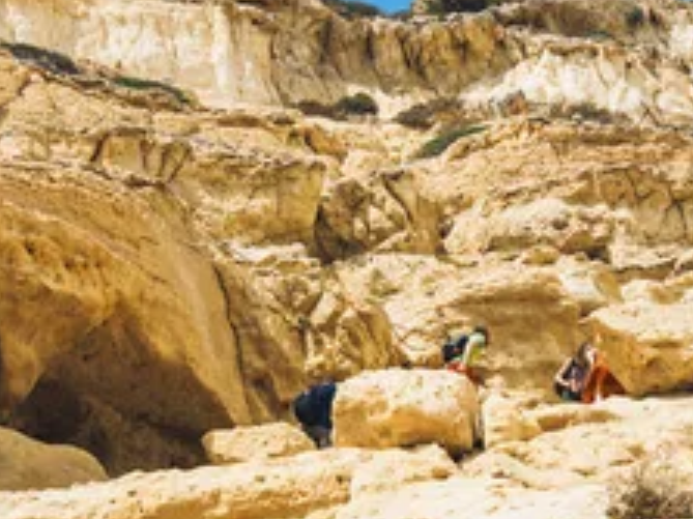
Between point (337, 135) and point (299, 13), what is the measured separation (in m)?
16.0

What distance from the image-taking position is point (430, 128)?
42553mm

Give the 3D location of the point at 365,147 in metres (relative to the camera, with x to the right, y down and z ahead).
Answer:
(0.49, -2.86, 35.68)

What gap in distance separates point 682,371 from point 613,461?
345cm

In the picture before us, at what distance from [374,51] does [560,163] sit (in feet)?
78.6

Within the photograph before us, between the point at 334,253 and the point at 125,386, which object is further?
the point at 334,253

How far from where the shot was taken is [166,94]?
35.4 meters

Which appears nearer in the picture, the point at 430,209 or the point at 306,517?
the point at 306,517

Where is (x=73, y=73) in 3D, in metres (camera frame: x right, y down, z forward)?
(-6.39, -4.40, 33.37)

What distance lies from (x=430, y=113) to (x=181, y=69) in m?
8.32

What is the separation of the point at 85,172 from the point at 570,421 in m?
4.48

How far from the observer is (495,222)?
24653 millimetres

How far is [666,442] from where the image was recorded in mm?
8474

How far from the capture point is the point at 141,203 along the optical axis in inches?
460

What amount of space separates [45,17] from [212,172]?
20875mm

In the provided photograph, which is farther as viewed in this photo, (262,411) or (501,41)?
(501,41)

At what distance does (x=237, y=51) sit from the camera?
44.5 meters

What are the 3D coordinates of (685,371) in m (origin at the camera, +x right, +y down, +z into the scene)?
(2.79, 0.92, 11.41)

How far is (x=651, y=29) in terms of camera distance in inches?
2273

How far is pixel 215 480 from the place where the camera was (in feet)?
25.6

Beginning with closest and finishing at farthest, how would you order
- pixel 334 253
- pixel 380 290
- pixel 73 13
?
pixel 380 290, pixel 334 253, pixel 73 13

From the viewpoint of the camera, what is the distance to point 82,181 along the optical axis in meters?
11.2

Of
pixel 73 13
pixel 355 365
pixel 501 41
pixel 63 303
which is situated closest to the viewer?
pixel 63 303
